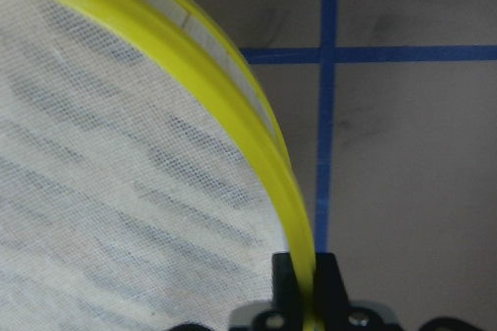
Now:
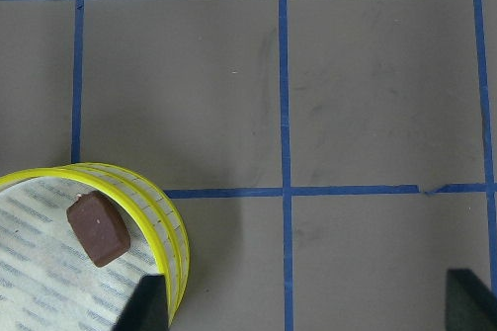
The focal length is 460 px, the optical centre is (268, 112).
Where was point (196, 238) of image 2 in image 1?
hidden
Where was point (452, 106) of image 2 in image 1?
out of view
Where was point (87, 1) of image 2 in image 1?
out of view
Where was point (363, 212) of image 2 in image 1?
[456, 91]
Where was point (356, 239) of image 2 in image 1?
[437, 134]
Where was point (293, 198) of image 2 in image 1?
[339, 67]
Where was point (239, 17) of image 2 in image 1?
out of view
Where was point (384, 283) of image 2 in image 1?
[471, 197]
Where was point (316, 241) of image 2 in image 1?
[372, 138]
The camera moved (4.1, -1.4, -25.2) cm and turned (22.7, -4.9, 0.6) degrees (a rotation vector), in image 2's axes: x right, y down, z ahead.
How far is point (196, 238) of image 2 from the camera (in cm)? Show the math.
Same point in image 1: hidden, so can't triangulate
Estimated depth ≈ 52.0 cm
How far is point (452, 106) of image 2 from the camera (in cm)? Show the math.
Same point in image 1: out of view, so can't triangulate
Estimated depth ≈ 53.5 cm
